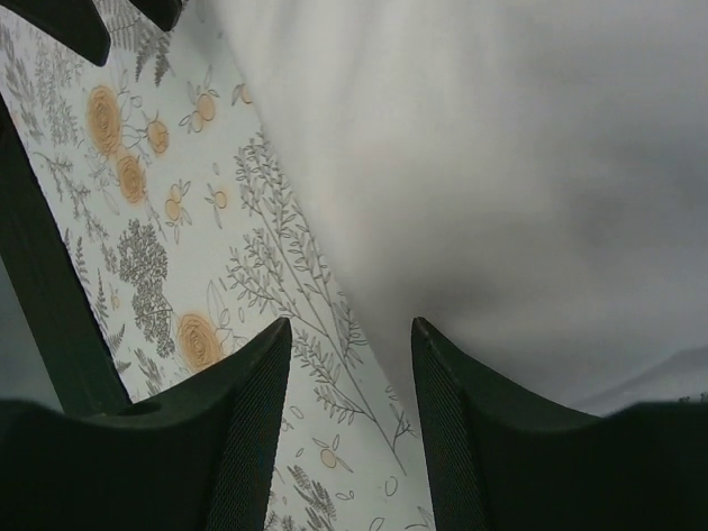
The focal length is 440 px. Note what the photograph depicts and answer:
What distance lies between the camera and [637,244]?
0.379 ft

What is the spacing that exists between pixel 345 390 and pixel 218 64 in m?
0.153

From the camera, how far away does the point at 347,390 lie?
187 millimetres

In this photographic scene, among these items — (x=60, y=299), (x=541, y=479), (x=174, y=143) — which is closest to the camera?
(x=541, y=479)

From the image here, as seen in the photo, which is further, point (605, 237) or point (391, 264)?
point (391, 264)

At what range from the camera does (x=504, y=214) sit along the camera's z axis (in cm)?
13.2

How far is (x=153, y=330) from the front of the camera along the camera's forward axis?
0.274 metres

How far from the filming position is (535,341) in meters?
0.136

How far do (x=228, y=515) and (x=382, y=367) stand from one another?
100mm

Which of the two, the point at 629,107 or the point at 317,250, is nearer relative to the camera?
the point at 629,107

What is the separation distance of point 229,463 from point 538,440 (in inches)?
2.19

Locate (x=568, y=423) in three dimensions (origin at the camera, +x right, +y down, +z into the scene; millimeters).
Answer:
(32, 24, 65)

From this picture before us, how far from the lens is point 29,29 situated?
295mm

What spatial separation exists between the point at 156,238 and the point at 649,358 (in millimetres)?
237

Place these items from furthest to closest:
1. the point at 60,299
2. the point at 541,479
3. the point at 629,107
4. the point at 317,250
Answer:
the point at 60,299
the point at 317,250
the point at 629,107
the point at 541,479

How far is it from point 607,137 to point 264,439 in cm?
11.7

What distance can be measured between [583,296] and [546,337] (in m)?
0.017

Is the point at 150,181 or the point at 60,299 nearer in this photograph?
the point at 150,181

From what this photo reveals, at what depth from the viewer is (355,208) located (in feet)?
0.514

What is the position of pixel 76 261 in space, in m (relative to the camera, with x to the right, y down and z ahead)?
(-0.202, -0.003, 0.320)

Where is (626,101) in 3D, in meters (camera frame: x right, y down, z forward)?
(0.069, -0.042, 0.112)

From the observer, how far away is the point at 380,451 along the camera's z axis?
0.182 metres

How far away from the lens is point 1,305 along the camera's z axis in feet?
1.461
